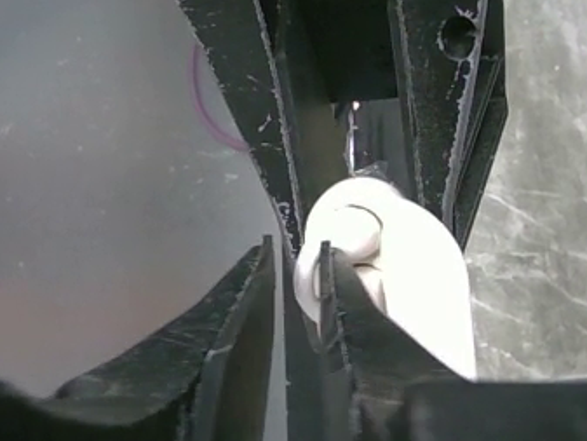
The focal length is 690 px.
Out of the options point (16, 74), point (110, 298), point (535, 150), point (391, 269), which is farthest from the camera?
point (16, 74)

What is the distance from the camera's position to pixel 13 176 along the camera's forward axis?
606mm

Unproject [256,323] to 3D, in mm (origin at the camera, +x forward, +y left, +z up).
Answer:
(115, 6, -17)

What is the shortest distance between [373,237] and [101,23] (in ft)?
1.644

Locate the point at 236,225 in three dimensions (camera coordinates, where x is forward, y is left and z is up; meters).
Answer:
(0.530, 0.044, -0.003)

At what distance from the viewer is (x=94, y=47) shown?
581mm

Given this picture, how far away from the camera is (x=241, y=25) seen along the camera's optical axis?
0.149m

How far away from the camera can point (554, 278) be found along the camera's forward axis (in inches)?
17.82

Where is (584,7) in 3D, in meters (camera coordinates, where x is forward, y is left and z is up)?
(0.450, -0.198, 0.145)

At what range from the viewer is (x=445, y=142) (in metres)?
0.150

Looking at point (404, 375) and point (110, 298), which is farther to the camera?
point (110, 298)

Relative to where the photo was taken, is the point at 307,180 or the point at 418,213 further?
the point at 307,180

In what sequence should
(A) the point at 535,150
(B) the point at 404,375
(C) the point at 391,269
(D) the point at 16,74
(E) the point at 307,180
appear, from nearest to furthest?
(B) the point at 404,375
(C) the point at 391,269
(E) the point at 307,180
(A) the point at 535,150
(D) the point at 16,74

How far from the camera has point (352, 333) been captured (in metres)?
0.095

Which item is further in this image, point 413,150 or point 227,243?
point 227,243

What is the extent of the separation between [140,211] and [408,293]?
1.469 ft

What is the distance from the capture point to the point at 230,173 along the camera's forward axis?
0.533 metres

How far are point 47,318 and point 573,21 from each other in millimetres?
472

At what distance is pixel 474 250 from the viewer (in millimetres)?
471

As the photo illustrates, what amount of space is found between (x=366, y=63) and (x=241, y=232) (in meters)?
0.346

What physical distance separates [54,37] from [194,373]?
580 millimetres

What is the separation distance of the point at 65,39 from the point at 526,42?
15.15 inches

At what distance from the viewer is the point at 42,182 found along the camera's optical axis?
1.950 feet
